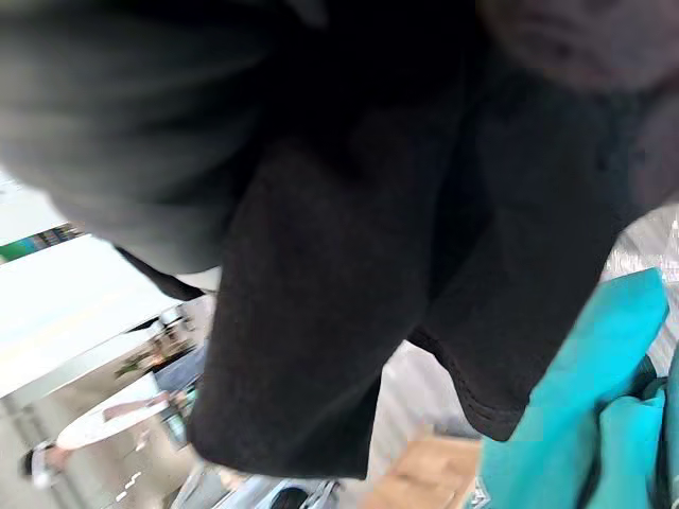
Operator: From this vantage point, how far off is the surface at (297, 327), in cm?
Robot: 7.3
Operator: From this vantage point, how far off is the surface at (594, 169), in cm?
Robot: 7.8
Operator: From this vantage point, how far off is the surface at (522, 150), in cm?
Robot: 7.6
Operator: From this vantage point, how far off is the surface at (243, 200), in cm?
Robot: 6.7
Operator: From this vantage point, how far off is the surface at (584, 230), in cm?
Robot: 8.0
Operator: From this vantage point, how far off is the surface at (623, 132), in cm?
Robot: 7.3
Operator: The surface at (254, 326) to the surface at (522, 150), how far, in cm?
Robot: 7.6
Operator: Find the distance between the surface at (254, 326) and the camera. [cm]
Robot: 7.4
